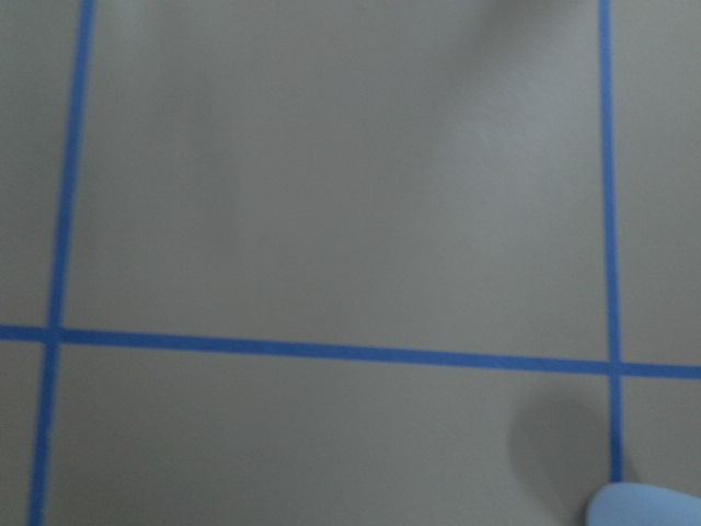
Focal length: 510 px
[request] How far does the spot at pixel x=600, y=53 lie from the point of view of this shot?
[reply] 40.9 centimeters
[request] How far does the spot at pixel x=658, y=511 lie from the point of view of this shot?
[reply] 33.2 centimeters
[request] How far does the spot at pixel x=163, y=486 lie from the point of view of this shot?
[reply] 33.7 centimeters
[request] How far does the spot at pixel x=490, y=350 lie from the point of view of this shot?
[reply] 37.2 centimeters
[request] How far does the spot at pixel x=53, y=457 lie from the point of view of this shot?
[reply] 33.0 centimeters
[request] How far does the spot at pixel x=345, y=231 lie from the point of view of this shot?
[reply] 36.9 centimeters
